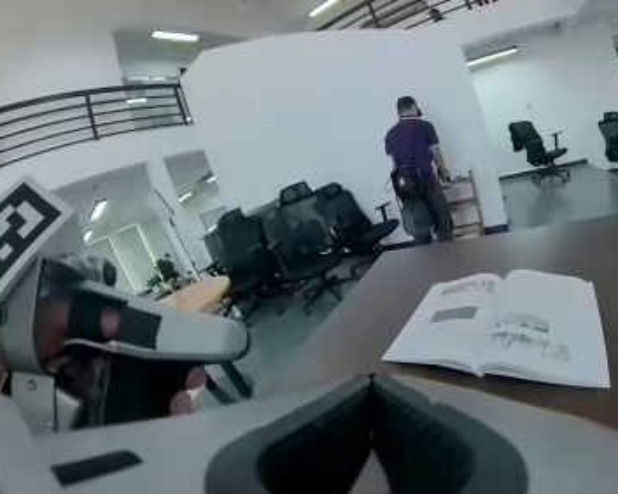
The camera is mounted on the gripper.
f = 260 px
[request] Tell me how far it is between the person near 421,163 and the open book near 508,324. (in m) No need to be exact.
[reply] 1.8
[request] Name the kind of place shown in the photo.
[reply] An indoor office space
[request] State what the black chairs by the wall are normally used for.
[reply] They are normally used for sitting at a desk or table.
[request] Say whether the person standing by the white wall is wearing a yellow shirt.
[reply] No, the person's shirt is purple.
